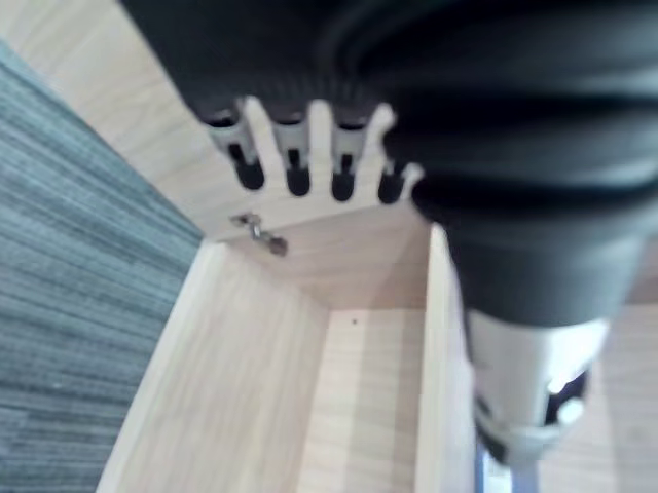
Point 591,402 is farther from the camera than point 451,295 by 14.9cm.
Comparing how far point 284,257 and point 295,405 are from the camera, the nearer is point 284,257.
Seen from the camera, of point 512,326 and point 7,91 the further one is point 7,91.
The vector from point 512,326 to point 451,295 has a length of 25.3cm.
